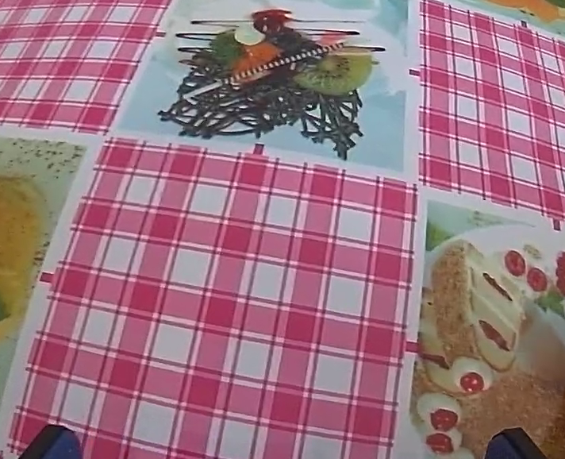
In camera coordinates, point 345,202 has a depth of 17.3 cm.
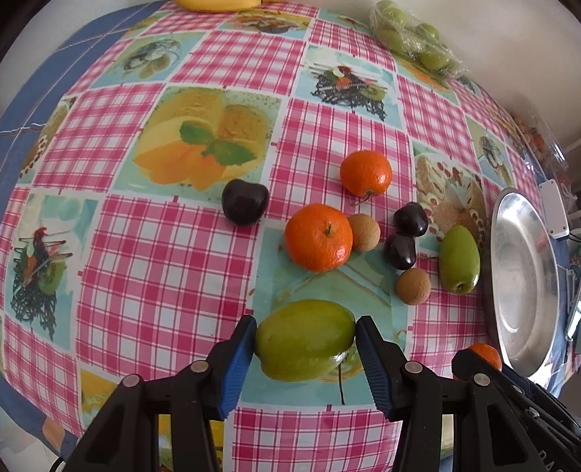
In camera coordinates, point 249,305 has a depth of 14.0 cm.
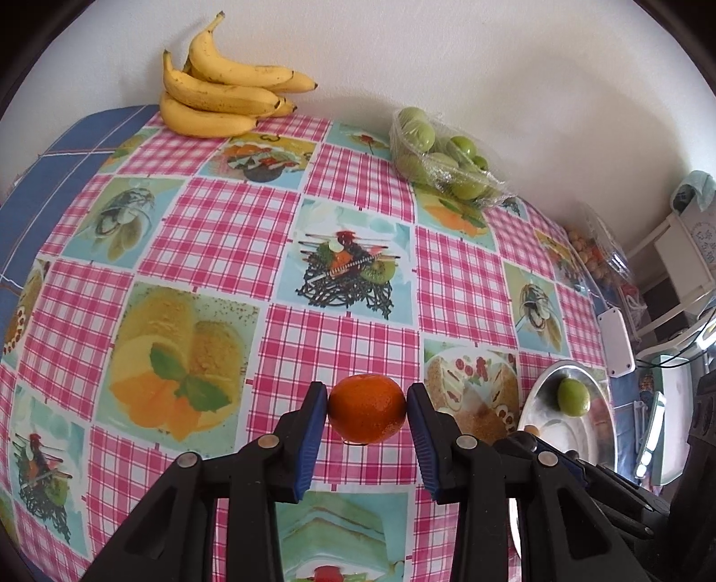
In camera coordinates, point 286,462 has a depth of 6.8 cm.
